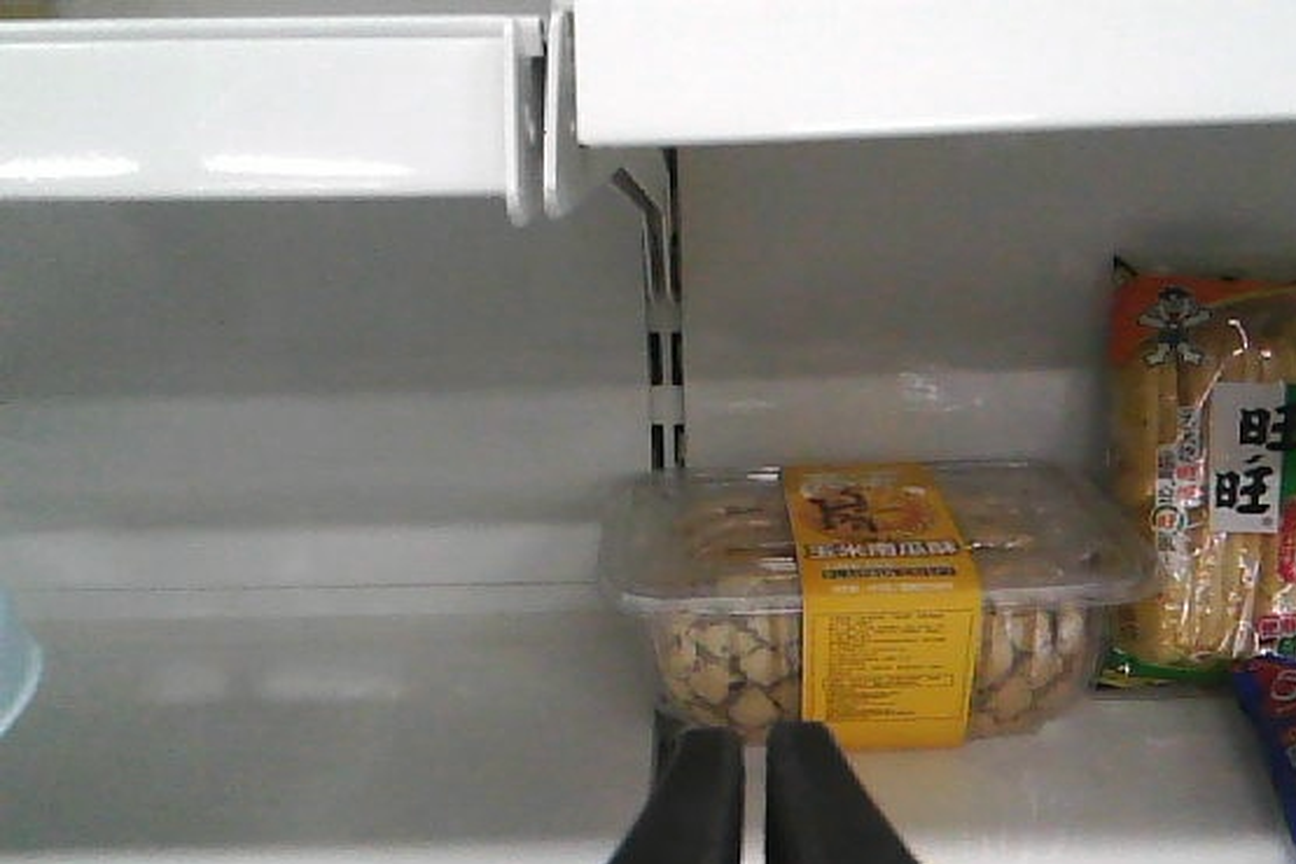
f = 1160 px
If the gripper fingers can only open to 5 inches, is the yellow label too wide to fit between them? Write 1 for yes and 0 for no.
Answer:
0
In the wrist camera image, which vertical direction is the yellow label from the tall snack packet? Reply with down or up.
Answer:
down
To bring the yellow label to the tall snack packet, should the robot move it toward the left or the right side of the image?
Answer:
right
